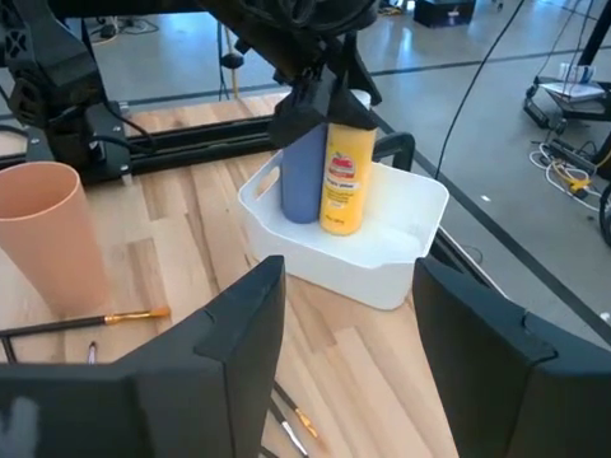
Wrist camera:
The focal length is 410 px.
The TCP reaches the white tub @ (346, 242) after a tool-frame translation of 0.9 inches right, 5.1 inches down and 14.0 inches forward.
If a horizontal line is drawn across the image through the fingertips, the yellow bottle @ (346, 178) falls above it.
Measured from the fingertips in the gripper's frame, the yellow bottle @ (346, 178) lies 0.7 inches right, 1.8 inches down and 12.7 inches forward.
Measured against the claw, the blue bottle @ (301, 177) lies left.
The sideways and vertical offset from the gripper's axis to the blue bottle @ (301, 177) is 1.1 inches left and 1.8 inches down.
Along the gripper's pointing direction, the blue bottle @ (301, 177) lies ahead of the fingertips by 13.3 inches.
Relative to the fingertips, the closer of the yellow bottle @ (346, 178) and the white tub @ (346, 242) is the yellow bottle.
